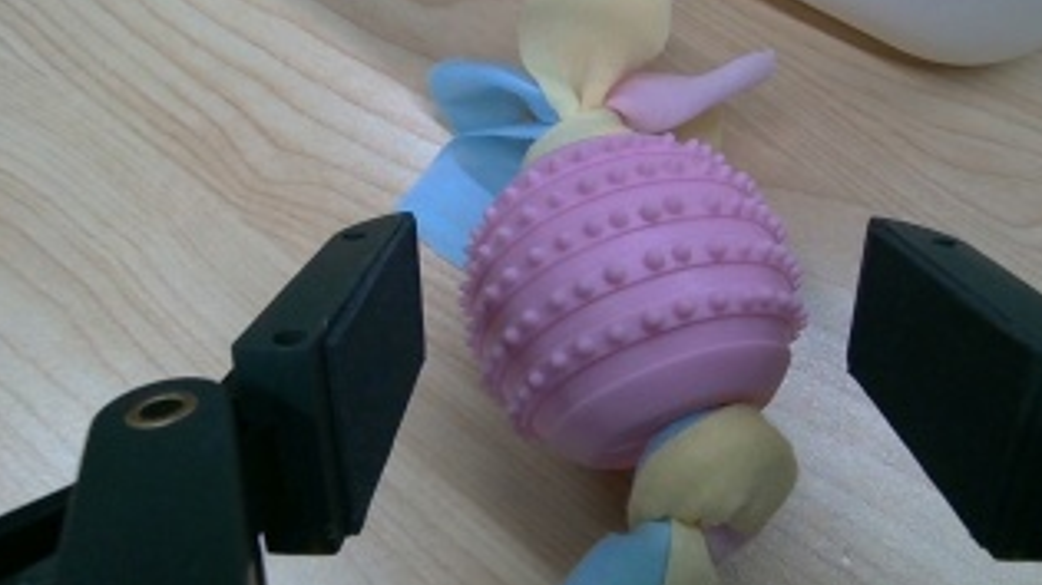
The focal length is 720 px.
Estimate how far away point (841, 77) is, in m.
0.181
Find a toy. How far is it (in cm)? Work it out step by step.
Pixel: (633, 302)
Edges: (470, 329), (799, 288)
Span in the image = √((799 − 470)² + (329 − 288)²) = 332 px
Actual span ≈ 4.2 cm
Depth = focal length × actual span / span in the image = 720 × 4.2 / 332 = 9.1 cm
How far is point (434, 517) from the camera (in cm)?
13.7
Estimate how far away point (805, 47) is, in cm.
18.5
